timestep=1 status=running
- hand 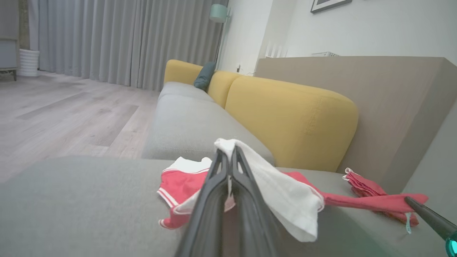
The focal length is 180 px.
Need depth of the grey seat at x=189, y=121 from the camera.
0.9 meters.
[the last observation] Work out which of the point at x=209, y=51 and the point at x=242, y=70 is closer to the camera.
The point at x=242, y=70.
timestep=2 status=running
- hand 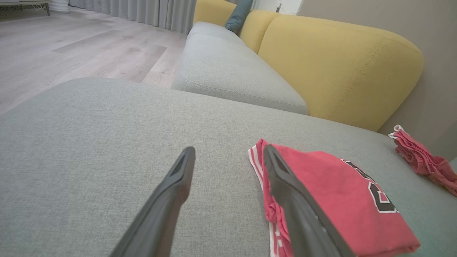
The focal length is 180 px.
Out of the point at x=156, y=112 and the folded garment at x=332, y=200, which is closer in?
The folded garment at x=332, y=200.
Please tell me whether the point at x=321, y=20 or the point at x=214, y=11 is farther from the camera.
The point at x=214, y=11.
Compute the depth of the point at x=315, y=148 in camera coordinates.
0.4 meters.
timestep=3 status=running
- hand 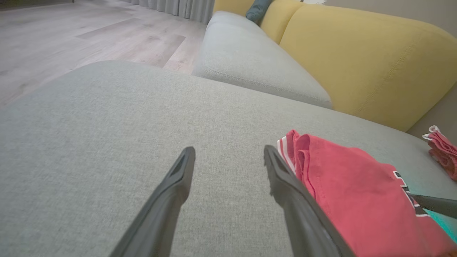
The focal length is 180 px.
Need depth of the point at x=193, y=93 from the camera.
0.3 meters.
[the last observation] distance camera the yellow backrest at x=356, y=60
0.7 meters.
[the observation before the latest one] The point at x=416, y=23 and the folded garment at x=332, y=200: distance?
1.0 meters.
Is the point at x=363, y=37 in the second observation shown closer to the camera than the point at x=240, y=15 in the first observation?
Yes.
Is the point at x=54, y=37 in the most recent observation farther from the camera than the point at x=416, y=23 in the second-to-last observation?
Yes.
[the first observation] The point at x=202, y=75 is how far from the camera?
2.5 meters.
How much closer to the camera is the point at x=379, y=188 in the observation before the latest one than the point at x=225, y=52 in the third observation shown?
0.4 meters.
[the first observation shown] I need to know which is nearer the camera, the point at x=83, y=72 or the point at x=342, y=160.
The point at x=342, y=160.
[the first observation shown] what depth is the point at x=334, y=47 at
1.3 meters.
